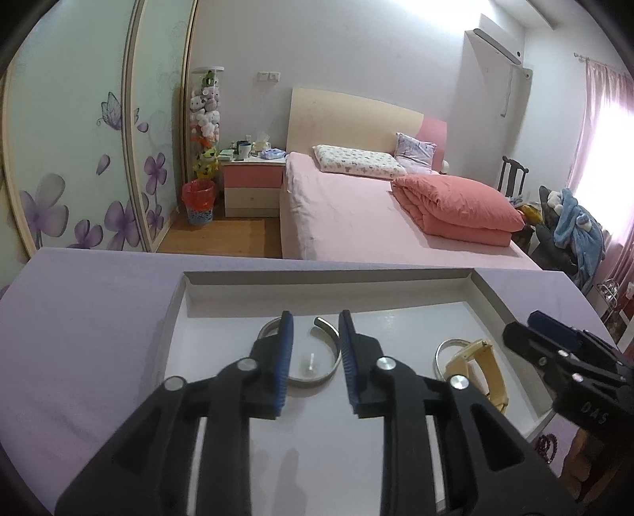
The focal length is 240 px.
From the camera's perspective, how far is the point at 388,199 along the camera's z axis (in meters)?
1.346

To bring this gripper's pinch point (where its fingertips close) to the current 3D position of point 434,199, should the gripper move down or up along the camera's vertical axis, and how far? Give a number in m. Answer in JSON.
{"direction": "up", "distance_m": 0.306}

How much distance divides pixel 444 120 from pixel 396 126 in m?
0.601

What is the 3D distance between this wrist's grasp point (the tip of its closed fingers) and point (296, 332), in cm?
7.4

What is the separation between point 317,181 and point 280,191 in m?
0.443

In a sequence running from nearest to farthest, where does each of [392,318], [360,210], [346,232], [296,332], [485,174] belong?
[296,332] < [392,318] < [346,232] < [360,210] < [485,174]

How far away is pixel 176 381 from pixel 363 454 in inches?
5.08

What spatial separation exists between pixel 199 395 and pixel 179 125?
2082 millimetres

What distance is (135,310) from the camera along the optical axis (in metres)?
0.183

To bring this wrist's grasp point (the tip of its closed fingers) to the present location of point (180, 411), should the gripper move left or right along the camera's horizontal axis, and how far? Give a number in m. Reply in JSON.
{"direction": "left", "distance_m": 0.041}

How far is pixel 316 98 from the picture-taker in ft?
5.301

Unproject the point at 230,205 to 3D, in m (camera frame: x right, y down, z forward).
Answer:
(-0.653, -0.410, 1.736)

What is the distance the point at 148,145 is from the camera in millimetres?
1091

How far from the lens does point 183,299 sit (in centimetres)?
18.6

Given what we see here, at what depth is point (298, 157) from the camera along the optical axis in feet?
5.771

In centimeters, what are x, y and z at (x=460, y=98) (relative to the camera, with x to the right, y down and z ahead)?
(143.6, -159.5, 171.0)

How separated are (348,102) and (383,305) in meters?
1.945

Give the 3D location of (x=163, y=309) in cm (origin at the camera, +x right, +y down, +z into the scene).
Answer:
(-14.4, 4.8, 19.3)

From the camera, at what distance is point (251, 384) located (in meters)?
0.071

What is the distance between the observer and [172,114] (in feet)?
4.325

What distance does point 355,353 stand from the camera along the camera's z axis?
0.087m

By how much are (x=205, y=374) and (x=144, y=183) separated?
1.451 meters

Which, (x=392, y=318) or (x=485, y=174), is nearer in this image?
(x=392, y=318)

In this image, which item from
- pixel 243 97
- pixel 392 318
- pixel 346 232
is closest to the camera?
pixel 392 318

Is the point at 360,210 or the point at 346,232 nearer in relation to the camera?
the point at 346,232

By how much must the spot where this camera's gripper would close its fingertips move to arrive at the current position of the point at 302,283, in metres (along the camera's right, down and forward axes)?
(-0.012, -0.012, 0.088)
